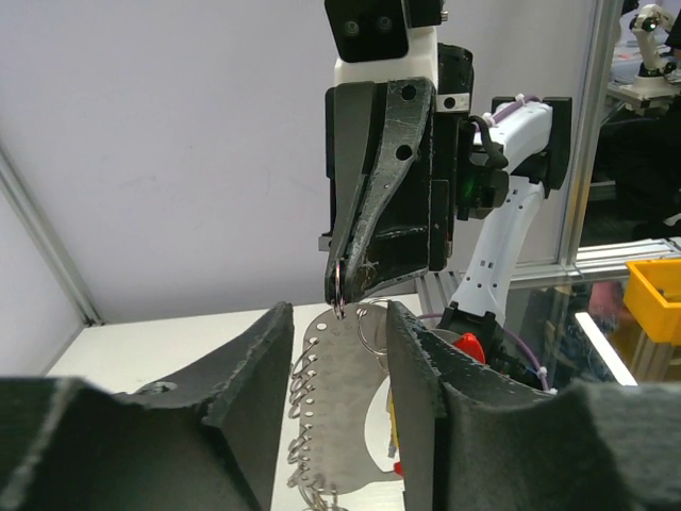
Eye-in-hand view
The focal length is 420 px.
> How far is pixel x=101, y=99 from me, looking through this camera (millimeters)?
Around 678 millimeters.
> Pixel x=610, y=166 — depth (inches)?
Somewhere near 74.4 inches.
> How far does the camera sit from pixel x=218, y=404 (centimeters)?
It's roughly 6.2 centimeters from the lens.
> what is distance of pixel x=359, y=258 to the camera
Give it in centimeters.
Close to 17.2 centimeters.
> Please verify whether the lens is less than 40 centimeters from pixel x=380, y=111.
yes
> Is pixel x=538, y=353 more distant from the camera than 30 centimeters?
yes
